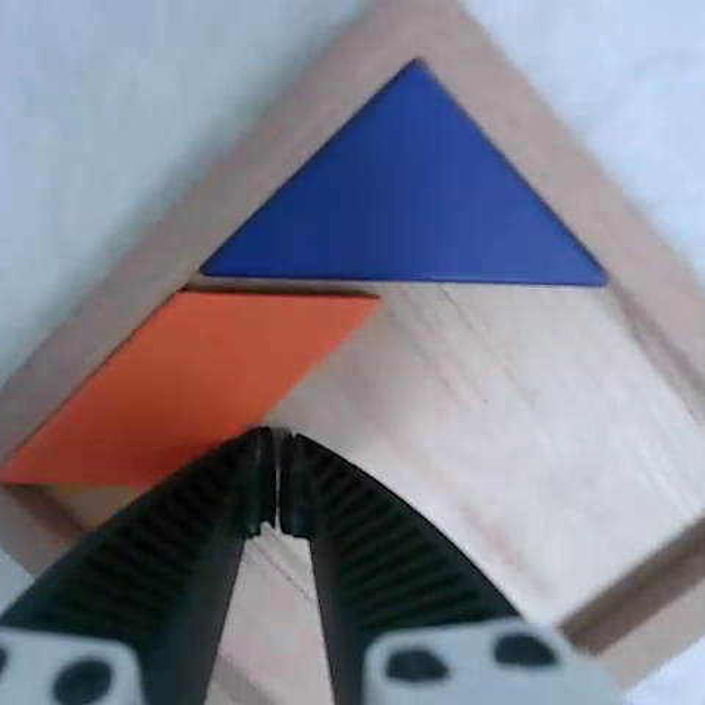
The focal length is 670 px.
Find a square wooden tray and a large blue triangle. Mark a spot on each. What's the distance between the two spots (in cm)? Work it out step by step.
Square wooden tray: pixel (648, 315), depth ≈ 12.5 cm
Large blue triangle: pixel (410, 193), depth ≈ 12.0 cm
Gap in the image plane ≈ 5.0 cm
Depth gap = 12.5 − 12.0 = 0.5 cm
Total distance = √(gap in the image plane² + depth gap²) = √(5.0² + 0.5²) = 5.0 cm
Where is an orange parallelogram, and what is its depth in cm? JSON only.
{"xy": [191, 382], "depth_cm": 12.9}
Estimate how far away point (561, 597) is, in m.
0.14
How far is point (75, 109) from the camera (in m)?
0.12
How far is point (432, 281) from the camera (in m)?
0.12
